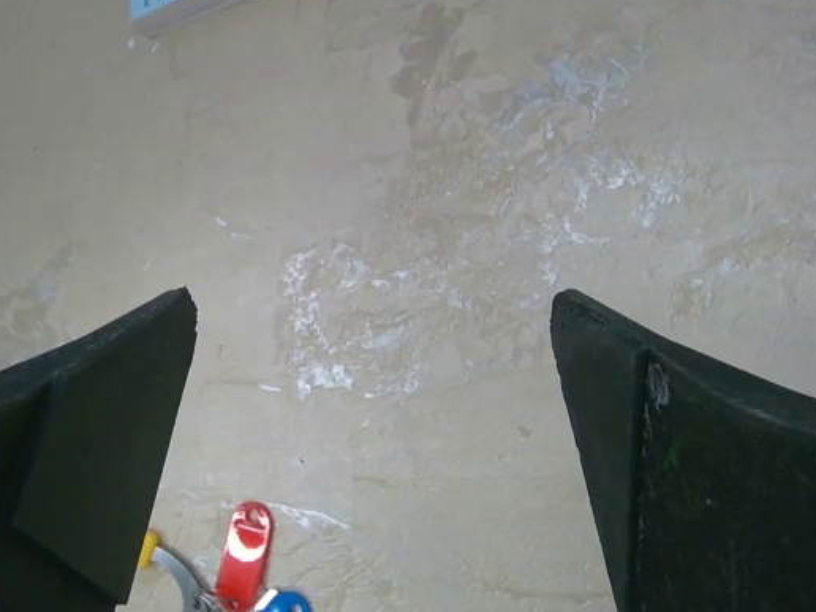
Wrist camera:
1. Hey, is the red key within 10 cm of your fingertips right now?
(A) No
(B) Yes
(A) No
